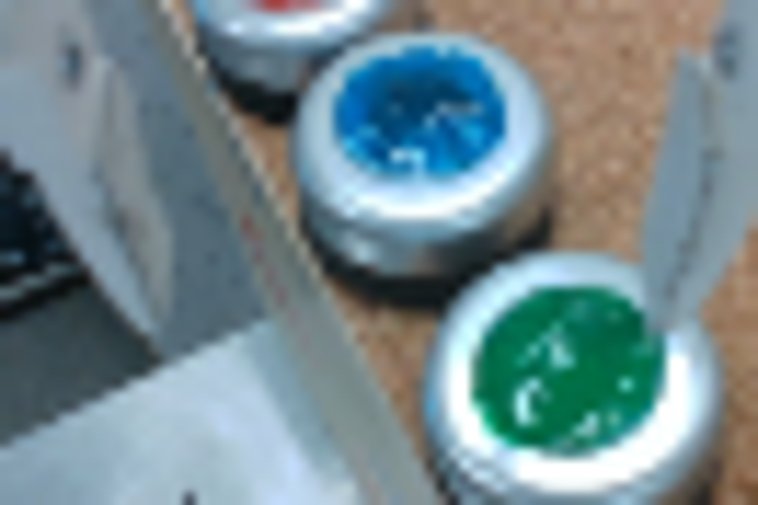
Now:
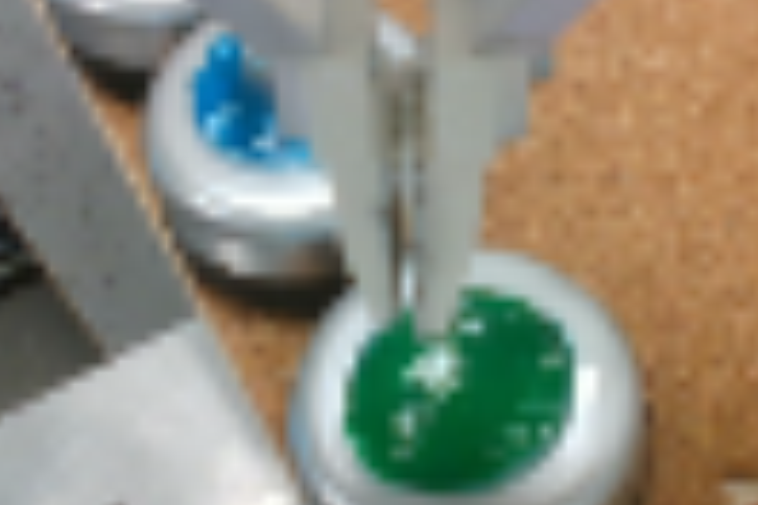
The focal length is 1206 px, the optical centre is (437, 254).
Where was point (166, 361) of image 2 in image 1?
[236, 360]
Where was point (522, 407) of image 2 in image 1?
[622, 385]
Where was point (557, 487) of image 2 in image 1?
[650, 453]
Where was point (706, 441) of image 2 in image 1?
out of view
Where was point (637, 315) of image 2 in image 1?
[712, 315]
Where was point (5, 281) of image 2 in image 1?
[62, 283]
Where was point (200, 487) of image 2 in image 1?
[267, 480]
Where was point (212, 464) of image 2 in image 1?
[278, 458]
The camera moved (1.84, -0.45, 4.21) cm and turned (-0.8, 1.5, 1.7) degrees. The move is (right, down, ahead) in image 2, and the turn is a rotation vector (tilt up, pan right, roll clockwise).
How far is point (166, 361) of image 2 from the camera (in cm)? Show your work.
In image 1: (236, 360)
Lens distortion: small
Corrected for the turn = (236, 360) rotated by (0.8, -1.5, -1.7) degrees = (207, 350)
Disparity in x = 207 - 166 = 41 px
Pixels from centre = 207 - 437 = -230 px
Depth = (focal length * move right - pixels from centre * move ahead) / disparity = (1206 * 1.84 - (-230) * 4.21) / 41 = (2219.04 - (-968.3)) / 41 = 3187.34 / 41 = 77.7 cm
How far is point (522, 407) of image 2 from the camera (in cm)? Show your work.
In image 1: (622, 385)
Lens distortion: small
Corrected for the turn = (622, 385) rotated by (0.8, -1.5, -1.7) degrees = (593, 362)
Disparity in x = 593 - 522 = 71 px
Pixels from centre = 593 - 437 = 156 px
Depth = (focal length * move right - pixels from centre * move ahead) / disparity = (1206 * 1.84 - 156 * 4.21) / 71 = (2219.04 - 656.76) / 71 = 1562.28 / 71 = 22.0 cm
